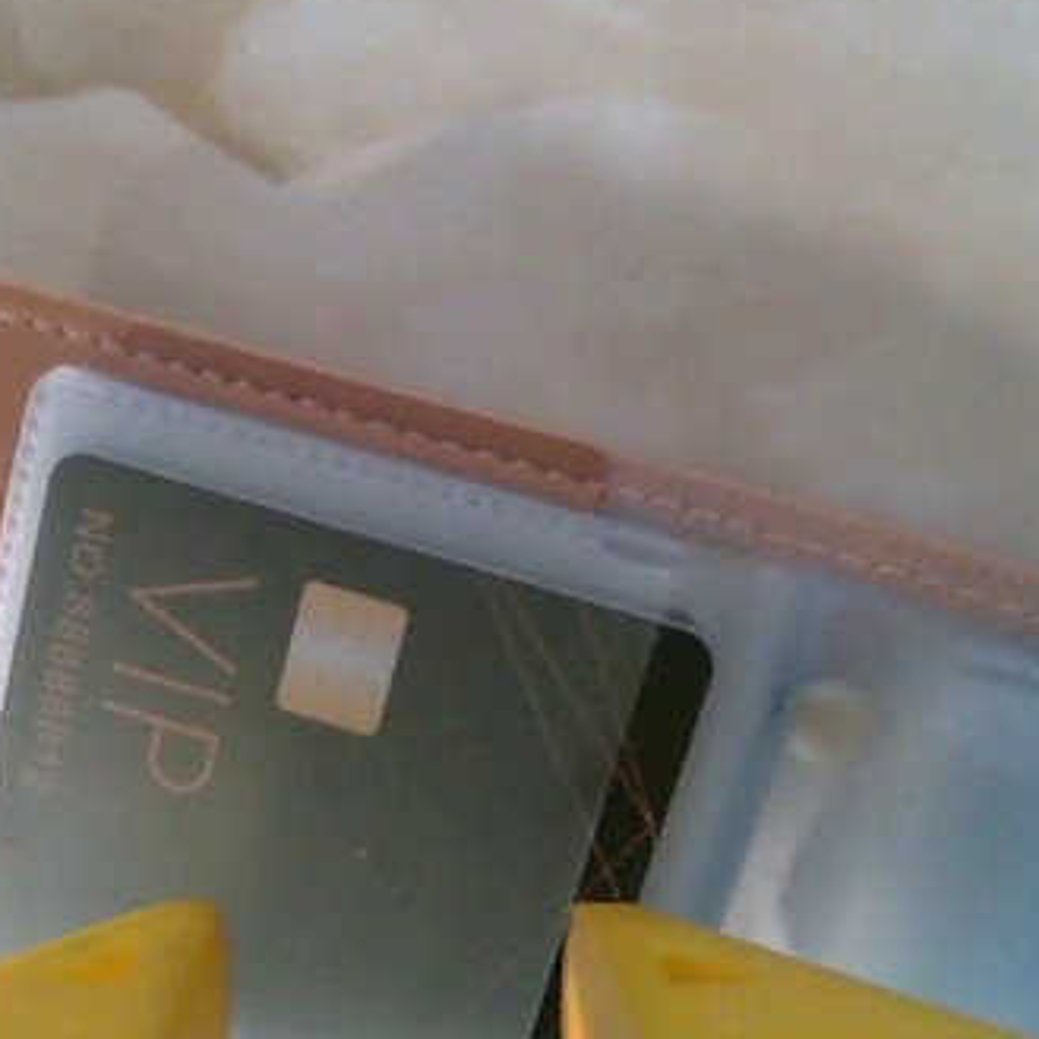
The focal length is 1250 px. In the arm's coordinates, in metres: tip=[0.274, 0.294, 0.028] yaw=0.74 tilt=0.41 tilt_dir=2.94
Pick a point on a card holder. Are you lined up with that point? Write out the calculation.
Card holder: pixel (914, 721)
Where the gripper would land: (422, 921)
Error right in the picture ≈ 0.038 m
Error up in the picture ≈ 0.017 m
Picture right, in the arm's axes = (cos(yaw), sin(yaw)) = (cos(0.74), sin(0.74)) = (0.738, 0.674)
Picture up, in the arm's axes = (-sin(yaw), cos(yaw)) = (-0.674, 0.738)
Move = error right × picture right + error up × picture up = 0.038 × (0.738, 0.674) + 0.017 × (-0.674, 0.738) = (0.017, 0.038) m
Goal = tip + move = (0.274, 0.294) + (0.017, 0.038) = (0.291, 0.332) m
Distance to move = √(0.017² + 0.038²) = 0.042 m
Lined up (within 0.02 m)? 0.042 ≥ 0.02, so no
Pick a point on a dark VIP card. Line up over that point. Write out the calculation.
Dark VIP card: pixel (367, 743)
Where the gripper would land: (422, 921)
Error right in the picture ≈ -0.005 m
Error up in the picture ≈ 0.015 m
Picture right, in the arm's axes = (cos(yaw), sin(yaw)) = (cos(0.74), sin(0.74)) = (0.738, 0.674)
Picture up, in the arm's axes = (-sin(yaw), cos(yaw)) = (-0.674, 0.738)
Move = error right × picture right + error up × picture up = -0.005 × (0.738, 0.674) + 0.015 × (-0.674, 0.738) = (-0.014, 0.008) m
Goal = tip + move = (0.274, 0.294) + (-0.014, 0.008) = (0.260, 0.302) m
Distance to move = √((-0.014)² + 0.008²) = 0.016 m
Lined up before the move (within 0.02 m)? 0.016 < 0.02, so yes
